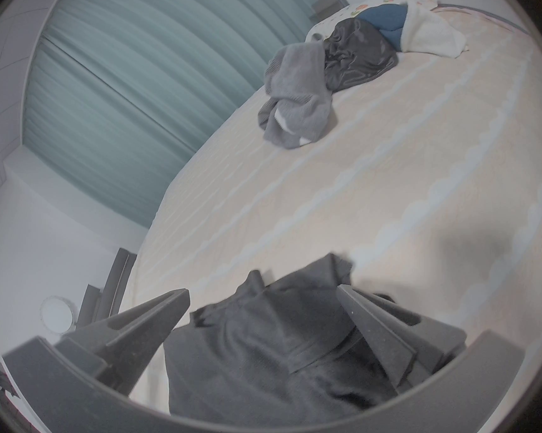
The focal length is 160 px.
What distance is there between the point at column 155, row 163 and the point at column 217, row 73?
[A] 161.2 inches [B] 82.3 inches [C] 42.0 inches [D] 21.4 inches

C

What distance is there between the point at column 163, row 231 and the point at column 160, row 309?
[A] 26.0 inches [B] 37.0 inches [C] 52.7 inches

A

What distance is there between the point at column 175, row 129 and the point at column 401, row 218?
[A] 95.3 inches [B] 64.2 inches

B

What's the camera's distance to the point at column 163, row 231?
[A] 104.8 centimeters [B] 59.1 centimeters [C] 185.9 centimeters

B

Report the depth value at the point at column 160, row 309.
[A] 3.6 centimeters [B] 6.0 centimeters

B

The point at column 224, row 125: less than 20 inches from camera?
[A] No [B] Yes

A

